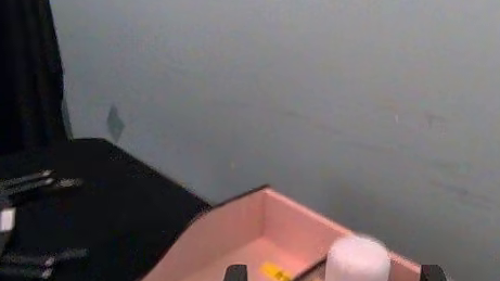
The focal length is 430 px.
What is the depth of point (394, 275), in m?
0.33
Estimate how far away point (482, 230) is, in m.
0.38
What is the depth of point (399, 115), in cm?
40.1
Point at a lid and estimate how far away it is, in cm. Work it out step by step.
Position in the image: (358, 262)
Endpoints: (327, 271), (388, 271)
Apparent size = 388 - 327 = 61 px
Physical size ~ 3.4 cm
Distance = focal length * physical size / apparent size = 430 * 3.4 / 61 = 24.0 cm
